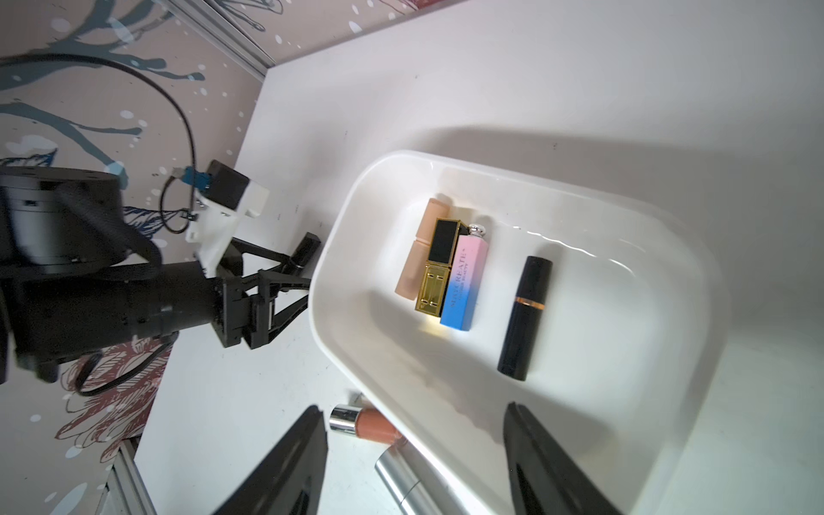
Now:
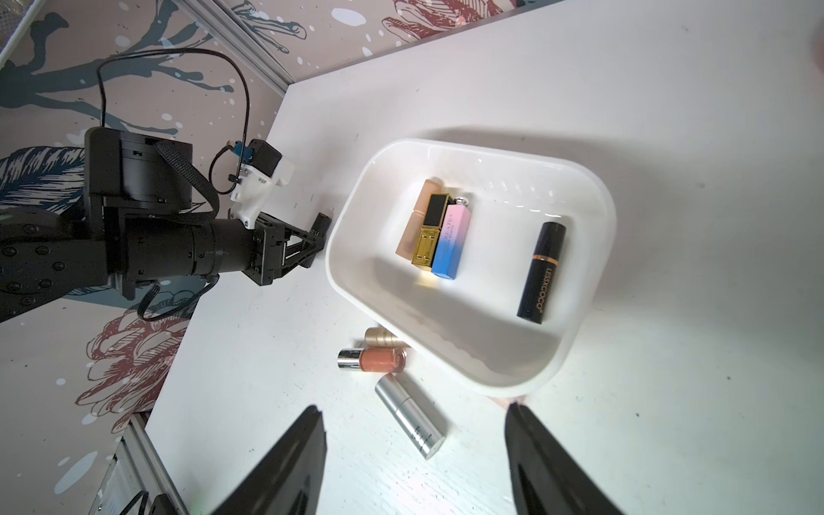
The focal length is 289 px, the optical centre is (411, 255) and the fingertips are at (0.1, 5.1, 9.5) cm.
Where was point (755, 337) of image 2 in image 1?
out of view
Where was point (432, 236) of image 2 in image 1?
[440, 276]
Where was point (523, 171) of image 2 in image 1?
[551, 200]
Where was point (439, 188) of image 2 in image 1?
[447, 210]
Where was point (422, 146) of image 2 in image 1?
[421, 161]
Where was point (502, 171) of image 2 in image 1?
[525, 196]
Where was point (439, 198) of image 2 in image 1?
[447, 226]
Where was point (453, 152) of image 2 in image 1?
[461, 171]
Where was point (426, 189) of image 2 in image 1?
[431, 212]
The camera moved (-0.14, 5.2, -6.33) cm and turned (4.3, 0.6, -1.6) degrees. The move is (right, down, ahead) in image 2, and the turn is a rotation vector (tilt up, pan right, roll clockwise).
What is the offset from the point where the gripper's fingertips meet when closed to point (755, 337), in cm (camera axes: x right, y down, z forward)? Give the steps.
Same point in image 1: out of view, so can't triangulate
Estimated depth ≈ 17.8 cm
Right of the camera ≈ 21.2 cm
Down from the camera ≈ 4.8 cm
Offset = (right, down, depth) - fingertips = (21.2, 4.8, 17.8) - (0.1, 5.1, 9.5) = (21.1, -0.3, 8.3) cm
Would the fingertips close on that exact spot? no
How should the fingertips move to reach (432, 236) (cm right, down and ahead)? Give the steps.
Same point in image 1: (440, 276)
Lens distortion: small
Without the rotation = (440, 276) rotated by (-4.3, -0.6, 1.6) degrees = (436, 299)
Disparity in y = 299 - 236 = 63 px
Pixels from centre = 299 - 255 = 44 px
Depth = (focal length · move down - pixels from centre · move ahead) / disparity = (289 · 5.2 - 44 · (-6.33)) / 63 = (1502.8 - (-278.52)) / 63 = 1781.32 / 63 = 28.3 cm
Right of the camera ≈ 2.0 cm
Down from the camera ≈ -1.7 cm
Offset = (right, down, depth) - fingertips = (2.0, -1.7, 28.3) - (0.1, 5.1, 9.5) = (1.9, -6.8, 18.8) cm
Would the fingertips close on that exact spot? no
